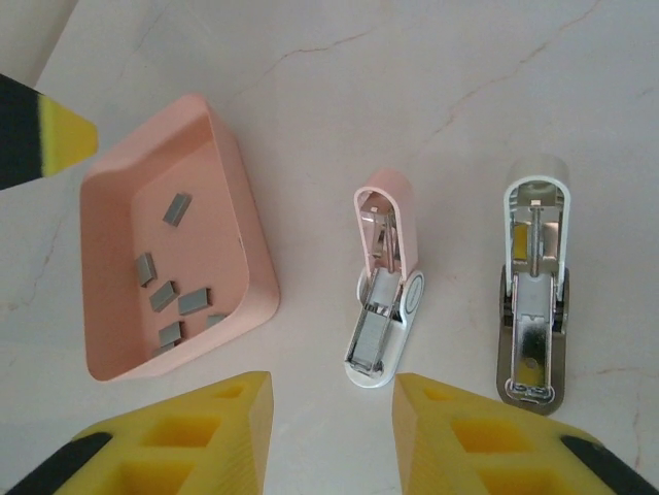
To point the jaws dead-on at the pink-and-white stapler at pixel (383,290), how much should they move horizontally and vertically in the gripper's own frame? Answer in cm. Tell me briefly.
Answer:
Move 2.6 centimeters to the right and 4.0 centimeters down.
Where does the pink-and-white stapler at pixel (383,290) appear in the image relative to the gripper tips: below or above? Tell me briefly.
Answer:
In the image, the pink-and-white stapler at pixel (383,290) is above the gripper tips.
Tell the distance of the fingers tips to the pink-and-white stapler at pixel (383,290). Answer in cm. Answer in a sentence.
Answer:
The pink-and-white stapler at pixel (383,290) sits 11.7 centimeters from the gripper's fingertips.
